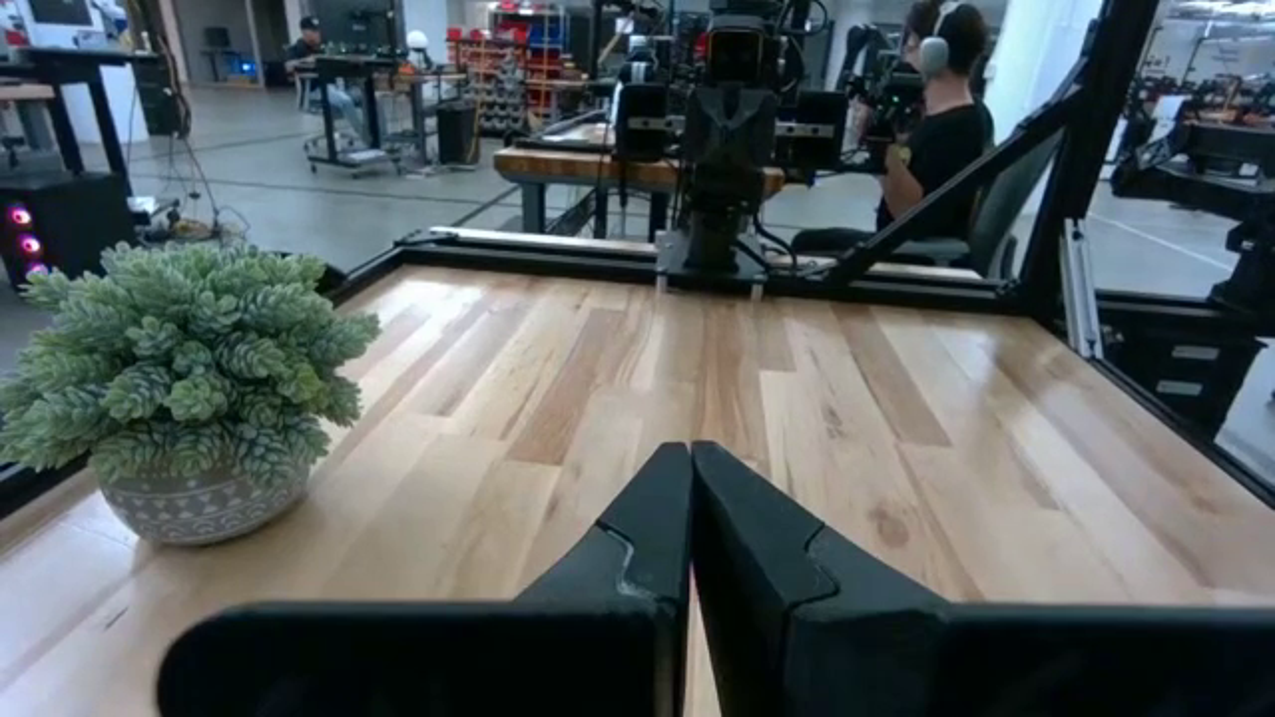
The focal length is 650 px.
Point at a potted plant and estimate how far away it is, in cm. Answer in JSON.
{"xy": [180, 381], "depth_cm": 27.5}
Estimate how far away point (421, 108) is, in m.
5.160
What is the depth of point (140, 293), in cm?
28.0
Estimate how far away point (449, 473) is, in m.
0.394
